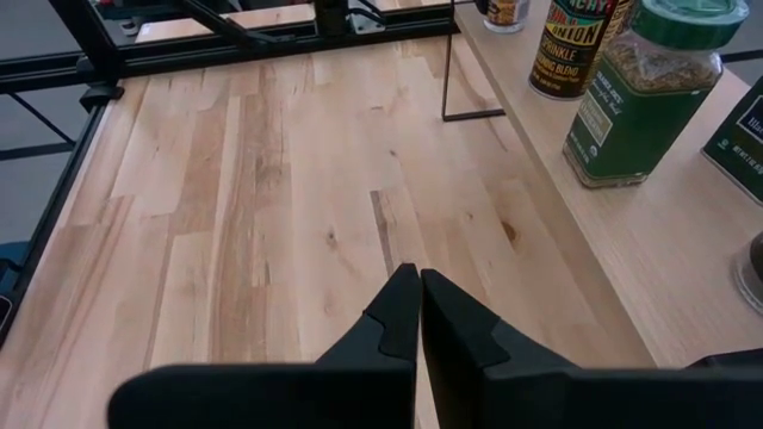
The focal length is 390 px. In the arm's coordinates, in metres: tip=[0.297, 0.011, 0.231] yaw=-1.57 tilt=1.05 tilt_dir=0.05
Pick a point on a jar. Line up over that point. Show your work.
Jar: at (661, 67)
Spot straight below the gripper: below the image
Offset right in the image ~ 0.122 m
Offset up in the image ~ 0.119 m
Image right, in the arm's axes = (cos(yaw), sin(yaw)) = (cos(-1.57), sin(-1.57)) = (0.001, -1.000)
Image up, in the arm's axes = (-sin(yaw), cos(yaw)) = (1.000, 0.001)
Move = offset right * image right + offset up * image up = 0.122 * (0.001, -1.000) + 0.119 * (1.000, 0.001) = (0.119, -0.122) m
Goal = tip + move = (0.297, 0.011) + (0.119, -0.122) = (0.416, -0.111) m
Length of the move = sqrt(0.119**2 + (-0.122)**2) = 0.170 m
Already lined up (within 0.02 m)? 0.170 >= 0.02, so no
